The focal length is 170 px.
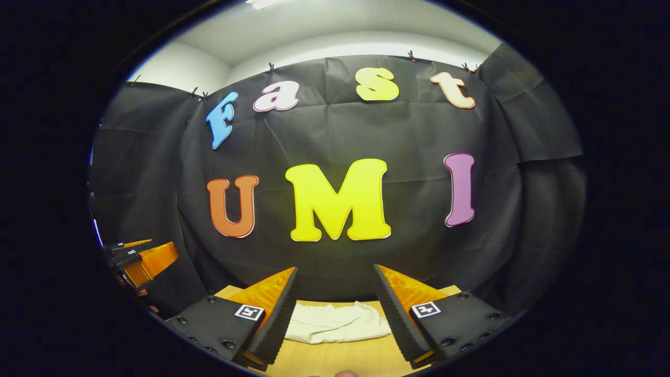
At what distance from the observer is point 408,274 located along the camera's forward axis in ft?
1.731

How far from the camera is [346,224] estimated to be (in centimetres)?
55.3

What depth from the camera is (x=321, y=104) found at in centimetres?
60.2

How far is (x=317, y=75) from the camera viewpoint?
0.611 m

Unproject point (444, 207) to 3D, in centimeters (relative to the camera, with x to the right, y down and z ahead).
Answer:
(39.1, 5.9, 51.5)

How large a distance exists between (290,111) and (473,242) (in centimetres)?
98.7

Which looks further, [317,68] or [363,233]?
[317,68]

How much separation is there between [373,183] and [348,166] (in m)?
0.106

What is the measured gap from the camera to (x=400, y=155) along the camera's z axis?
546 mm

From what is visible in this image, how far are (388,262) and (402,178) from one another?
342mm

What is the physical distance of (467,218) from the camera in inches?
19.68

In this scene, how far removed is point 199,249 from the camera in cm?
64.5

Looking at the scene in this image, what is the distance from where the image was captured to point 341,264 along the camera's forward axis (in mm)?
555

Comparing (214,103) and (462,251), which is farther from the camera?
(214,103)

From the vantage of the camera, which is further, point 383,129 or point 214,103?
point 214,103

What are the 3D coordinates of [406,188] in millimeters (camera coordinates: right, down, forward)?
(240, -18, 535)

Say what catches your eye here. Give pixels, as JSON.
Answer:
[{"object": "garment", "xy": [337, 322]}, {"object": "table", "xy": [335, 358]}]

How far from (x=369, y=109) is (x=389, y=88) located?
0.579 feet
